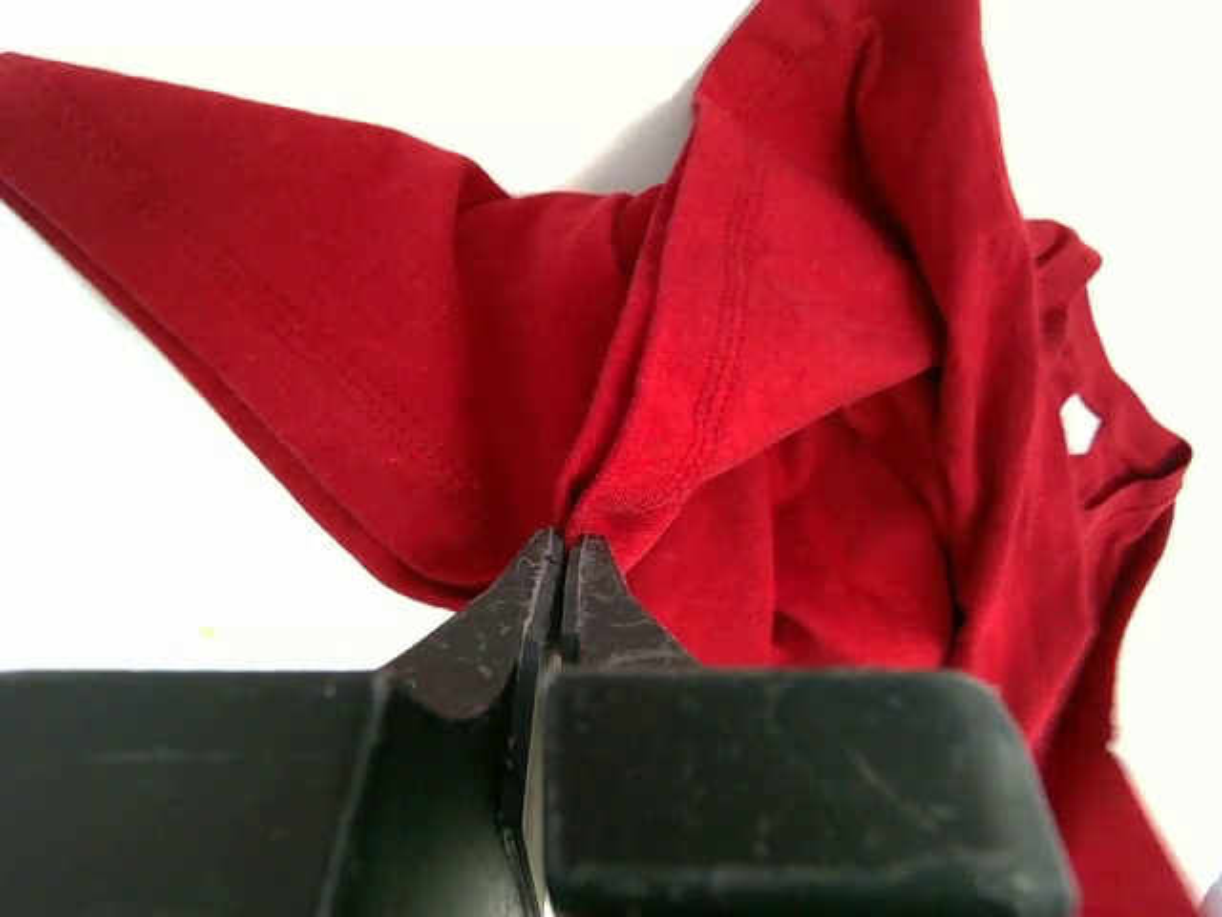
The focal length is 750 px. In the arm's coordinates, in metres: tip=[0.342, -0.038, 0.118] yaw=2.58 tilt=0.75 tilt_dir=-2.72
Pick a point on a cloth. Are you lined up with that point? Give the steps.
Cloth: at (766, 381)
Spot straight below the gripper: (482, 478)
Error right in the image ≈ 0.067 m
Error up in the image ≈ 0.025 m
Image right, in the arm's axes = (cos(yaw), sin(yaw)) = (cos(2.58), sin(2.58)) = (-0.846, 0.533)
Image up, in the arm's axes = (-sin(yaw), cos(yaw)) = (-0.533, -0.846)
Move = error right * image right + error up * image up = 0.067 * (-0.846, 0.533) + 0.025 * (-0.533, -0.846) = (-0.070, 0.015) m
New position = tip + move = (0.342, -0.038) + (-0.070, 0.015) = (0.272, -0.023) m
Distance to move = sqrt((-0.070)^2 + 0.015^2) = 0.072 m
Lined up (within 0.02 m)? 0.072 >= 0.02, so no
